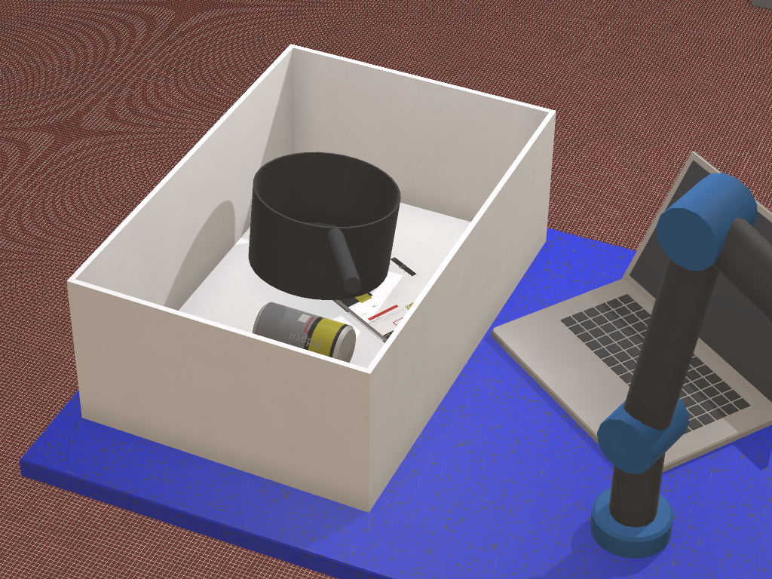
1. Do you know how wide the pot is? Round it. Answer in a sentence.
The real width of the pot is roughly 0.2 meters.
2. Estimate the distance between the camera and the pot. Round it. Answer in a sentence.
The camera depth at the pot is 2.8 meters.
